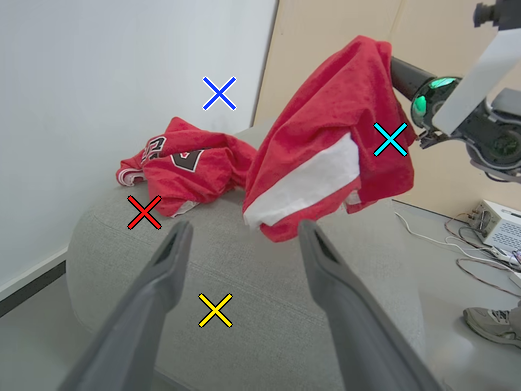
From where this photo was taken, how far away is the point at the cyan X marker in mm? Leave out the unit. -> 252
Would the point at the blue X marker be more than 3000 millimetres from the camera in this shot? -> no
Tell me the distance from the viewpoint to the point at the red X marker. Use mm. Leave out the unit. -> 391
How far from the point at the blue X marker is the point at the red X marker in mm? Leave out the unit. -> 923
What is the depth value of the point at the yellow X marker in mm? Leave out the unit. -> 331
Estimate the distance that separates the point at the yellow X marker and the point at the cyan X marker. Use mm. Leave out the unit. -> 275
